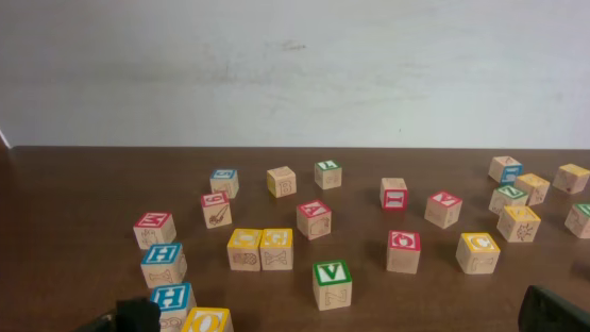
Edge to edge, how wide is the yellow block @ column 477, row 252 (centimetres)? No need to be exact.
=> About 4 centimetres across.
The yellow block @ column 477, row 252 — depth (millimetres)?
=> Maybe 339 millimetres.
